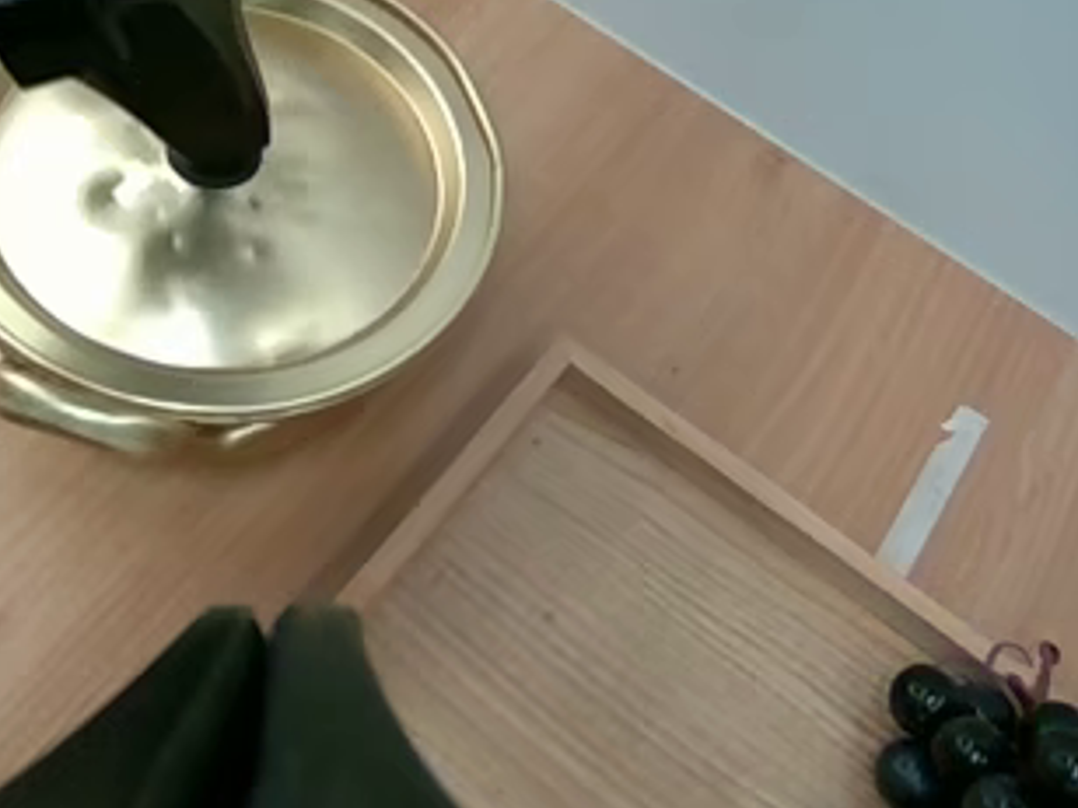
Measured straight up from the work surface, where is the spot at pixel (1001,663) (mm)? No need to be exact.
25 millimeters.
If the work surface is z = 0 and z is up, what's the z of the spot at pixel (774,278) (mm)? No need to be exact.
0 millimeters.
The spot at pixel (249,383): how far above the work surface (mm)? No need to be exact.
70 millimeters.
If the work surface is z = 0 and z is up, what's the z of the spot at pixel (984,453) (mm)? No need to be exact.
0 millimeters.
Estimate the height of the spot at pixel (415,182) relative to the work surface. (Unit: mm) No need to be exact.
68 millimeters.
